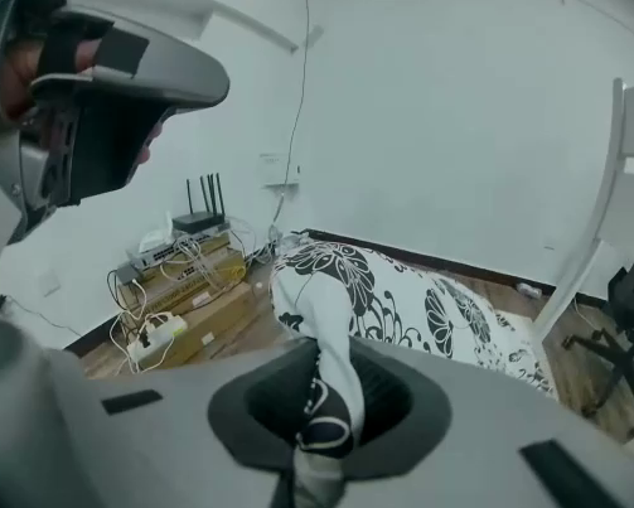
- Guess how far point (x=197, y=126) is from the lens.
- 70.8cm
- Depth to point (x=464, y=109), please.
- 64.9cm
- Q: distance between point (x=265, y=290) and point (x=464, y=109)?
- 139.7cm
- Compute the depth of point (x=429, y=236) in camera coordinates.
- 103.3cm
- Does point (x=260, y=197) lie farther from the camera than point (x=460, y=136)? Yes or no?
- Yes
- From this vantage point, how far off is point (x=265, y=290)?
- 96.6cm
